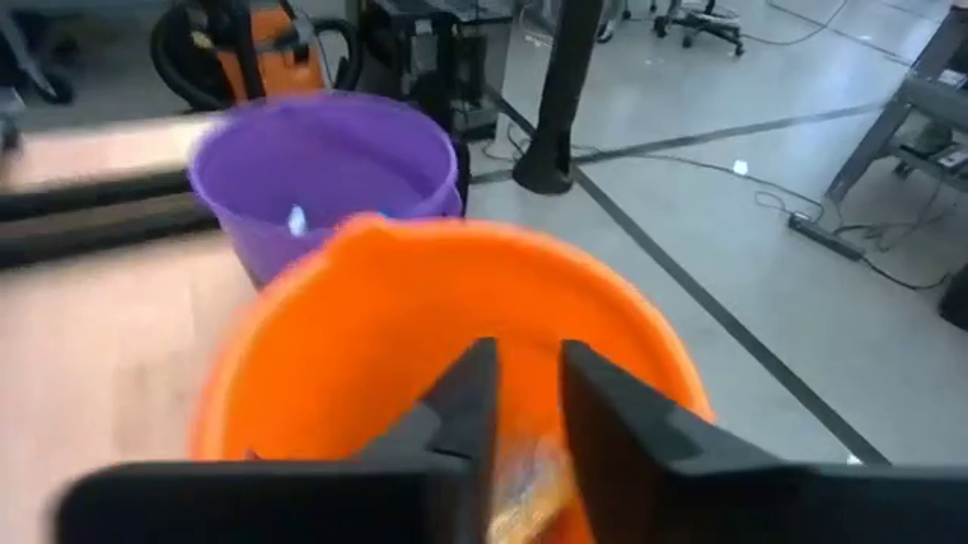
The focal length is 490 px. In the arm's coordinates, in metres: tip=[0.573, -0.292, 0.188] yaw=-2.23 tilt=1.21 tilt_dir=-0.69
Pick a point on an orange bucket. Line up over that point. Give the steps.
Orange bucket: at (439, 302)
Going straight down, the gripper lands: below the image
Gap right in the image ~ -0.027 m
Gap up in the image ~ 0.095 m
Image right, in the arm's axes = (cos(yaw), sin(yaw)) = (cos(-2.23), sin(-2.23)) = (-0.612, -0.790)
Image up, in the arm's axes = (-sin(yaw), cos(yaw)) = (0.790, -0.612)
Move = gap right * image right + gap up * image up = -0.027 * (-0.612, -0.790) + 0.095 * (0.790, -0.612) = (0.092, -0.037) m
Goal = tip + move = (0.573, -0.292) + (0.092, -0.037) = (0.665, -0.329) m
Length of the move = sqrt(0.092**2 + (-0.037)**2) = 0.099 m
Lined up before the move (within 0.02 m)? 0.099 >= 0.02, so no
